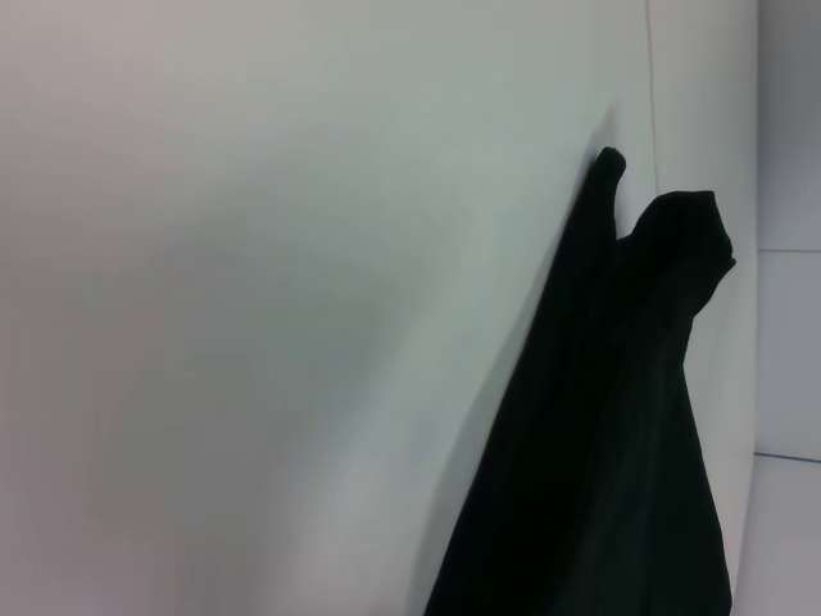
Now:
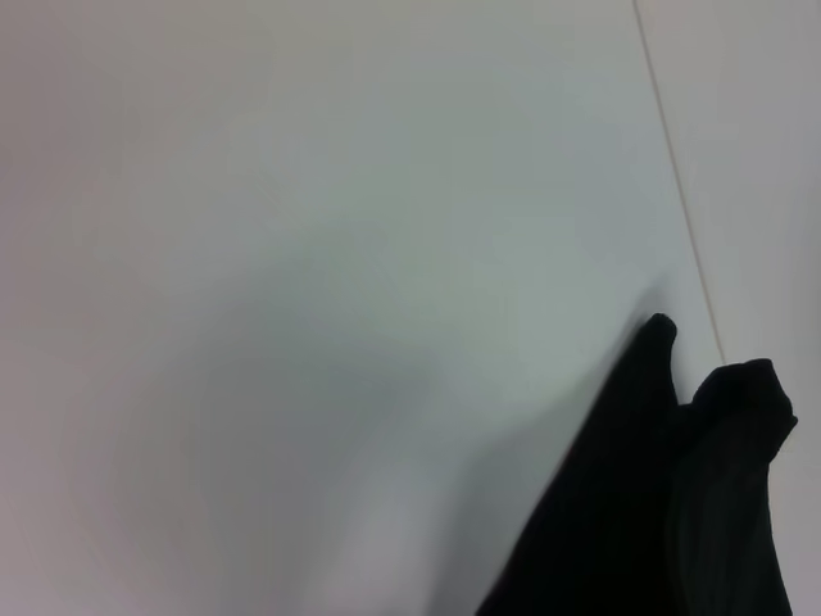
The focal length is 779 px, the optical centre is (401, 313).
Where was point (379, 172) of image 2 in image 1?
out of view
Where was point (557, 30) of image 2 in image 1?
out of view
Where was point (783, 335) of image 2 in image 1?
[695, 73]
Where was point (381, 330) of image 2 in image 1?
out of view
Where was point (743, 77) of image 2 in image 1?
out of view
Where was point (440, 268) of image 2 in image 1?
out of view
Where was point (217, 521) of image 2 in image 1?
out of view
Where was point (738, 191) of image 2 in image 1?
out of view
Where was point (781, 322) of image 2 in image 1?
[696, 59]
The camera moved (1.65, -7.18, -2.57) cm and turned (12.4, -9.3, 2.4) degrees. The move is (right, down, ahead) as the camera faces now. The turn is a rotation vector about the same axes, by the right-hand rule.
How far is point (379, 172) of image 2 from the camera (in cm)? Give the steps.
Same point in image 1: out of view, so can't triangulate
Depth by eye ≈ 19.2 cm
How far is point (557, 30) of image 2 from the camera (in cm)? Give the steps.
Same point in image 1: out of view, so can't triangulate
Depth by eye ≈ 28.9 cm
